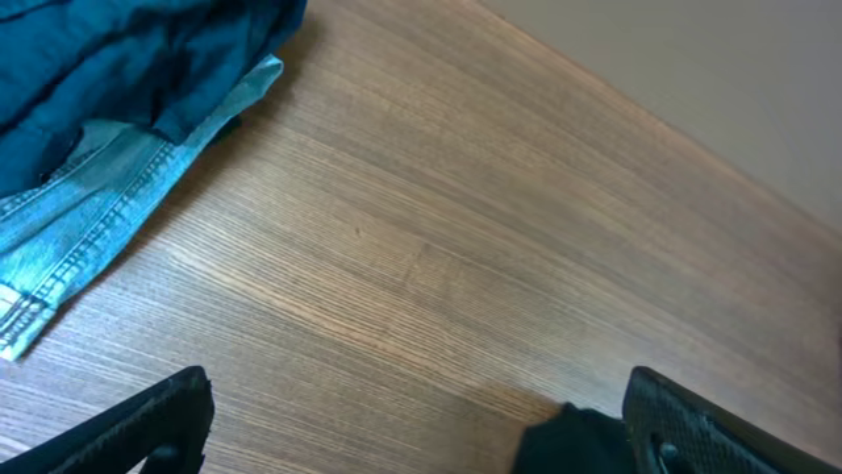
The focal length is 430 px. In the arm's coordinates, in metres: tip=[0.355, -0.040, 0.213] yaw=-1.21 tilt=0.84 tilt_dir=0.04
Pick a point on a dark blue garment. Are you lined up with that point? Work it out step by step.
Dark blue garment: at (138, 61)
Where the gripper would land if it went straight down: (309, 385)
Gap right in the image ≈ -0.116 m
Gap up in the image ≈ 0.165 m
Image right, in the arm's axes = (cos(yaw), sin(yaw)) = (cos(-1.21), sin(-1.21)) = (0.353, -0.936)
Image up, in the arm's axes = (-sin(yaw), cos(yaw)) = (0.936, 0.353)
Move = gap right × image right + gap up × image up = -0.116 × (0.353, -0.936) + 0.165 × (0.936, 0.353) = (0.113, 0.167) m
New position = tip + move = (0.355, -0.040) + (0.113, 0.167) = (0.468, 0.127) m
Length of the move = √(0.113² + 0.167²) = 0.202 m
Lined up (within 0.02 m)? 0.202 ≥ 0.02, so no
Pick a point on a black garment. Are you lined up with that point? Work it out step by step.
Black garment: at (574, 445)
Where the gripper would land if it went straight down: (309, 385)
Gap right in the image ≈ 0.212 m
Gap up in the image ≈ -0.045 m
Image right, in the arm's axes = (cos(yaw), sin(yaw)) = (cos(-1.21), sin(-1.21)) = (0.353, -0.936)
Image up, in the arm's axes = (-sin(yaw), cos(yaw)) = (0.936, 0.353)
Move = gap right × image right + gap up × image up = 0.212 × (0.353, -0.936) + (-0.045) × (0.936, 0.353) = (0.033, -0.214) m
New position = tip + move = (0.355, -0.040) + (0.033, -0.214) = (0.388, -0.254) m
Length of the move = √(0.033² + (-0.214)²) = 0.217 m
Lined up (within 0.02 m)? 0.217 ≥ 0.02, so no
